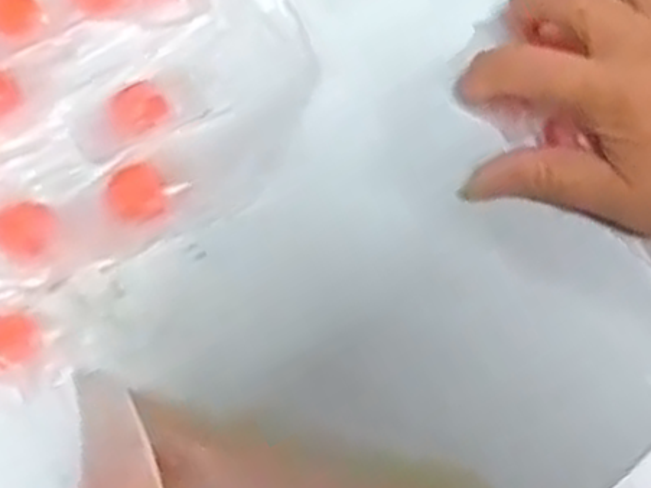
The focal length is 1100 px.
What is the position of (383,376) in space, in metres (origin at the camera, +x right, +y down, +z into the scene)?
(0.022, 0.048, 0.410)

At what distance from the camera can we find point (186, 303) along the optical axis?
0.414 m

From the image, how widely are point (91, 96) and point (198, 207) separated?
0.203 ft

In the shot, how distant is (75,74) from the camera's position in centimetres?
45.0

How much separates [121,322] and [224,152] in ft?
0.249

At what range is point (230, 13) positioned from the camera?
0.448m

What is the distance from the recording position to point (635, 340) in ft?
1.297

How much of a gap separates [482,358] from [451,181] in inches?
2.79

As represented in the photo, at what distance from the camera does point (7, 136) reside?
1.431ft

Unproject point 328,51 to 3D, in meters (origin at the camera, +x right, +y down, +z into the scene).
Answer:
(0.002, -0.083, 0.468)

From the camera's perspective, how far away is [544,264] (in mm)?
409

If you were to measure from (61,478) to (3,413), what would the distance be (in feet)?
0.100

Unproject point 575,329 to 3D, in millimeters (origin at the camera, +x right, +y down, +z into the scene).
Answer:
(93, 32, 401)

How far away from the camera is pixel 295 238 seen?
0.423 metres

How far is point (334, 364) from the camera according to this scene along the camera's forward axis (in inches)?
16.22

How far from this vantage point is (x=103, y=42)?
0.455 m
